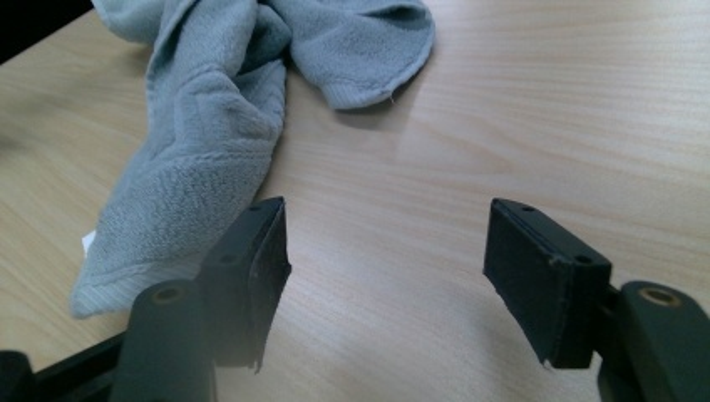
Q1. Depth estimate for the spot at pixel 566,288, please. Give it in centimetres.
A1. 6.7

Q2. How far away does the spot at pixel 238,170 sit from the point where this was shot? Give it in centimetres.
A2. 17.9

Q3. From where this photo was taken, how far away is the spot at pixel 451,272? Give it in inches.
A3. 5.4

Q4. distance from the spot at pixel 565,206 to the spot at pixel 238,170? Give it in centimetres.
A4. 14.5

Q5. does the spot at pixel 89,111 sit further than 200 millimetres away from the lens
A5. yes

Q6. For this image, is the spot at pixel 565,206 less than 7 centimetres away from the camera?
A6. no

